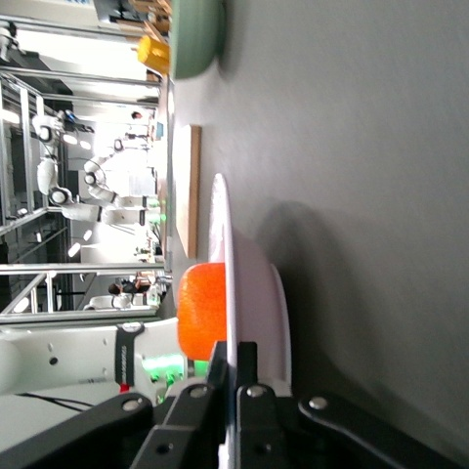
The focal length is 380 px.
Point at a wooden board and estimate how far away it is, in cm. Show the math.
Pixel: (186, 149)
Edges: (183, 246), (187, 125)
Size in pixels = sqrt((187 - 183)**2 + (246 - 125)**2) = 121 px
Real size ~ 23.2 cm
Distance = focal length * real size / size in pixels = 380 * 23.2 / 121 = 72.9 cm
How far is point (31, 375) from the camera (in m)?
0.671
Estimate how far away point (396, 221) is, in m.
0.131
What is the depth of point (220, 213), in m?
0.267
